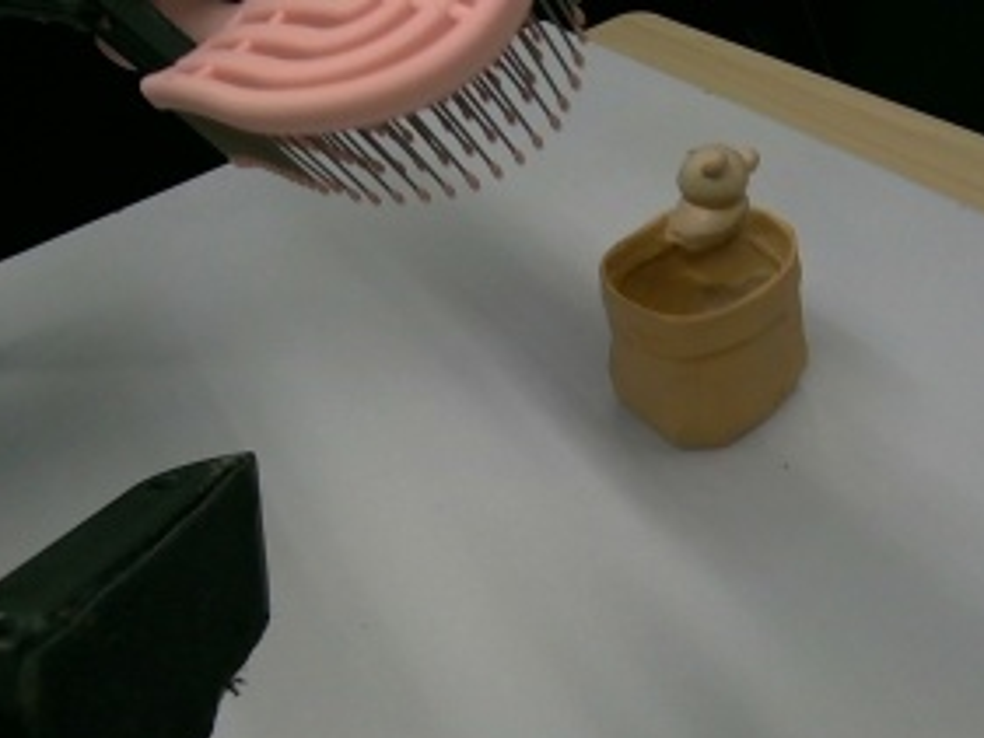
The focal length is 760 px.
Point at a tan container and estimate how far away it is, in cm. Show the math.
Location: (702, 323)
Endpoints: (614, 338), (799, 323)
Apparent size = sqrt((799 - 614)^2 + (338 - 323)^2) = 186 px
True size: about 7.2 cm
Distance from the camera = focal length * true size / apparent size = 760 * 7.2 / 186 = 29.4 cm
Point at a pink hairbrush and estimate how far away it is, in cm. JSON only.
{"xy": [274, 82], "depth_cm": 16.8}
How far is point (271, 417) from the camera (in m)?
0.38
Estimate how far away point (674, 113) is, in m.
0.51
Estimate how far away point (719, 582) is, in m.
0.28
